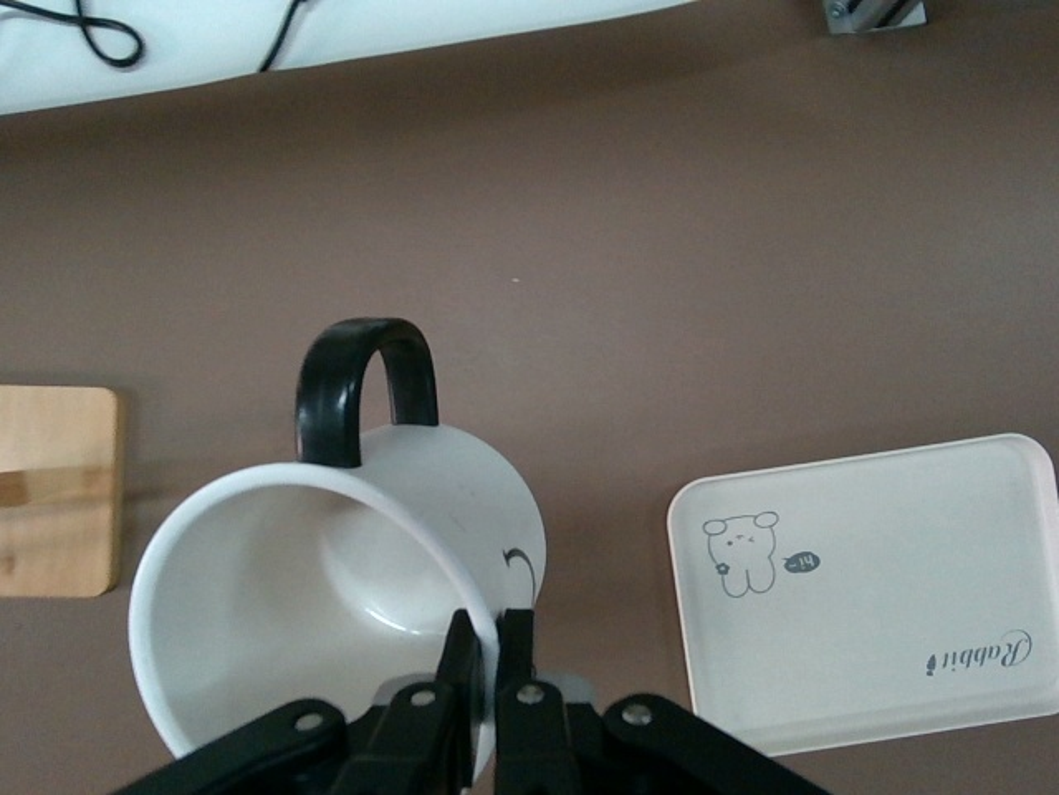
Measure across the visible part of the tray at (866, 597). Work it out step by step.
Real size ≈ 21.9 cm
Edges: (854, 458), (894, 736)
Size in the image = √((894 − 854)² + (736 − 458)²) = 281 px
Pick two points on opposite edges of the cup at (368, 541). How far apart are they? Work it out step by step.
Real size ≈ 10.2 cm
Edges: (158, 531), (543, 550)
Size in the image = √((543 − 158)² + (550 − 531)²) = 385 px
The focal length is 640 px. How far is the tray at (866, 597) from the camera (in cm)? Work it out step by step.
Distance = focal length × real size / size in the image = 640 × 21.9 / 281 = 49.9 cm
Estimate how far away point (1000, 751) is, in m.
0.497
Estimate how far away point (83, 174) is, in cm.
49.7
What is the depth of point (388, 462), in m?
0.158
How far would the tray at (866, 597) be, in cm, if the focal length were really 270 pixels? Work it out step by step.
Distance = focal length × real size / size in the image = 270 × 21.9 / 281 = 21.0 cm
